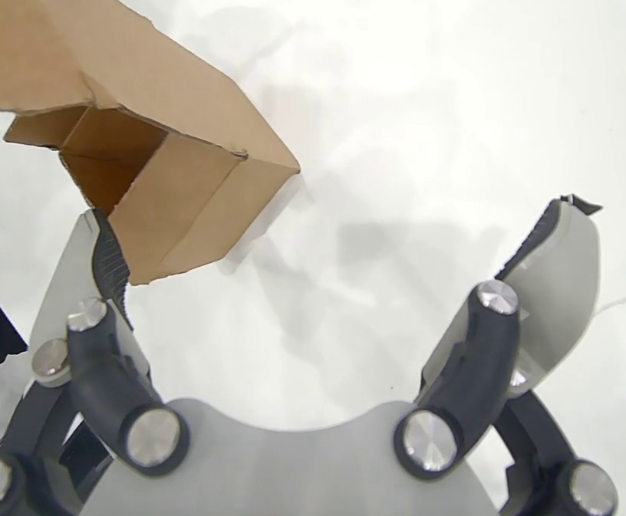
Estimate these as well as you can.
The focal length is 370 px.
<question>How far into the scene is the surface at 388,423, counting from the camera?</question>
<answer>About 68 millimetres from the camera.</answer>
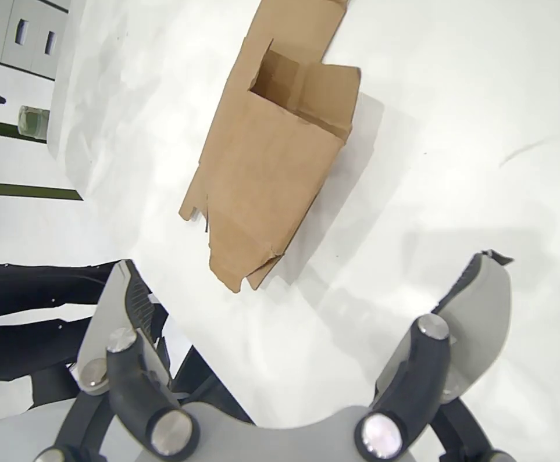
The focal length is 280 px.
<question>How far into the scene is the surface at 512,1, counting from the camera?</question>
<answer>About 139 millimetres from the camera.</answer>
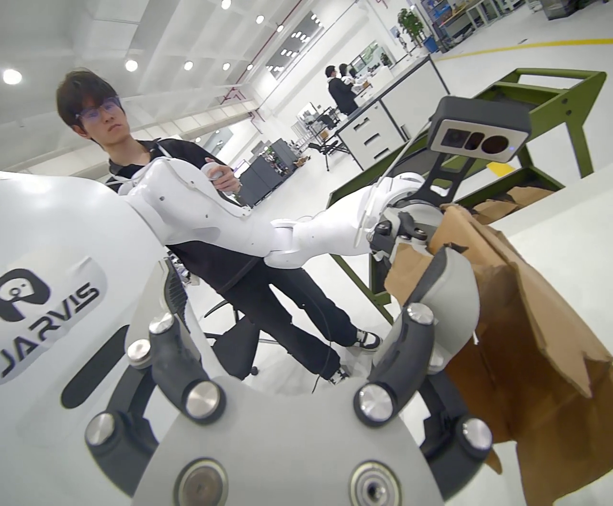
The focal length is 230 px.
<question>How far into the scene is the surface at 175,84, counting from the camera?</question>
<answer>About 4318 millimetres from the camera.</answer>
